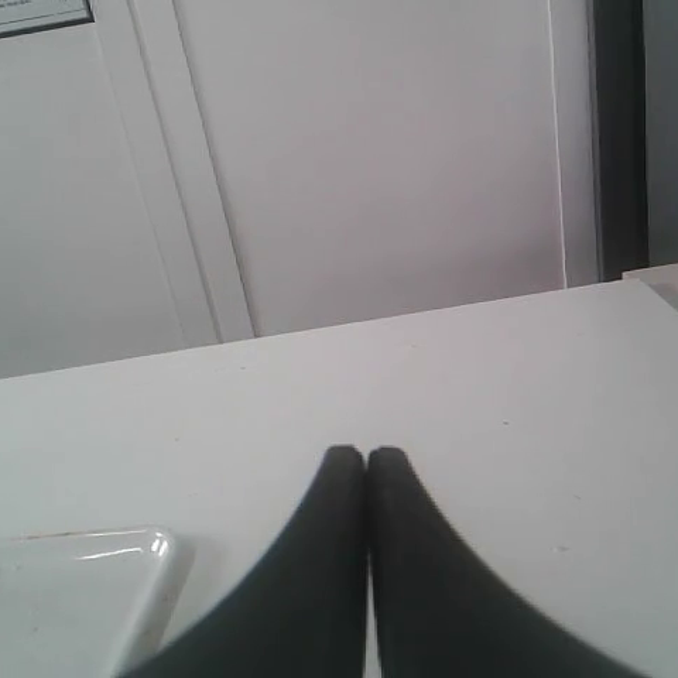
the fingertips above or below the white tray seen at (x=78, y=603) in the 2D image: above
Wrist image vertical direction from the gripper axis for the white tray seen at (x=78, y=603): down
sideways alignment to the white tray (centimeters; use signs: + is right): -16
